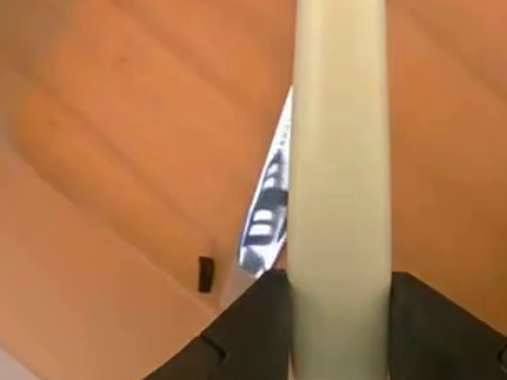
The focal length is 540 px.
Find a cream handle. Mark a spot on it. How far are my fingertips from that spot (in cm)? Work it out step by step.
Where the fingertips would meet: at (348, 294), depth: about 10.9 cm
Cream handle: at (339, 150), depth: about 10.2 cm
Ahead = object depth - fingertip depth = 10.2 - 10.9 = -0.7 cm
Right of the fingertips: about -0.2 cm
Down from the fingertips: about -2.8 cm
Straight-line distance = sqrt(ahead^2 + right^2 + down^2) = sqrt((-0.7)^2 + (-0.2)^2 + (-2.8)^2) = 2.9 cm
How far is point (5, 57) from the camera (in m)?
0.18
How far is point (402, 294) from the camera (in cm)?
9.4
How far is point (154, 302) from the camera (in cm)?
18.7
